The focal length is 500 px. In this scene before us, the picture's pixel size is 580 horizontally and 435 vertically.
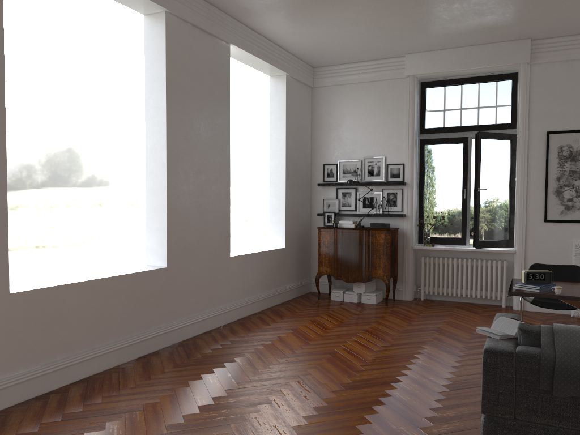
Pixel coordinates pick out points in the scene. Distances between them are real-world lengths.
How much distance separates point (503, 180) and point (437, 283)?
1.93m

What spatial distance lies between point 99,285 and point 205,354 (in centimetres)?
132

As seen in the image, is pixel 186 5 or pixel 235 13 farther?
pixel 235 13

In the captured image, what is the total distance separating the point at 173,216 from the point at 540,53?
5736 millimetres

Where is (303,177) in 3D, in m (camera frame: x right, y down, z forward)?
(0.24, -0.89, 8.73)

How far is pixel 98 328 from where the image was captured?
4.69 meters

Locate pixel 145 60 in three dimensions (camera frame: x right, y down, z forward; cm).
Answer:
(-159, -185, 556)

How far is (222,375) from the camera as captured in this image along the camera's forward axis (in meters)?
4.63

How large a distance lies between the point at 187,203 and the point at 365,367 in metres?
2.71

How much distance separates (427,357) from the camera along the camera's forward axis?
5199 mm

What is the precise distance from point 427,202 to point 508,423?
18.0ft

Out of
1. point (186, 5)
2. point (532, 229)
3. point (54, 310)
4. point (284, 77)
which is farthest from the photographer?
point (284, 77)

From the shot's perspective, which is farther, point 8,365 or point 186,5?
point 186,5

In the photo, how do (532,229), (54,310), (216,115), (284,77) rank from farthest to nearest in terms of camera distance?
(284,77)
(532,229)
(216,115)
(54,310)

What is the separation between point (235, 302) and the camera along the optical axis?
6.83m

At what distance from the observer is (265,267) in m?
7.58

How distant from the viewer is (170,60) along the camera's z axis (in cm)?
550

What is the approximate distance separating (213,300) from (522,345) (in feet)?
12.9

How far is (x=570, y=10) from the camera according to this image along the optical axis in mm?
6220

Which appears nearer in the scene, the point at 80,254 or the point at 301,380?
the point at 301,380

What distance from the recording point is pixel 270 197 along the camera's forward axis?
824cm

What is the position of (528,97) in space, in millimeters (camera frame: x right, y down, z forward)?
(3513, -1924, 7390)

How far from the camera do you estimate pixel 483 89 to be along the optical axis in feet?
26.1
